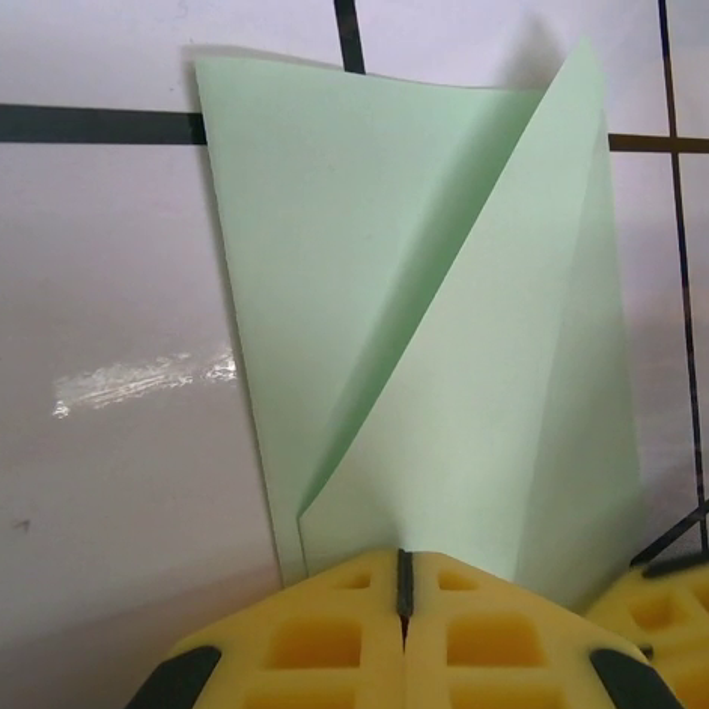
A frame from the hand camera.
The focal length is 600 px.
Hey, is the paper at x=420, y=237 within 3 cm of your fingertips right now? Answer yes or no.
No
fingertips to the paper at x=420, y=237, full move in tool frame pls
Right by 0.2 cm, up by 4.7 cm, forward by 3.0 cm
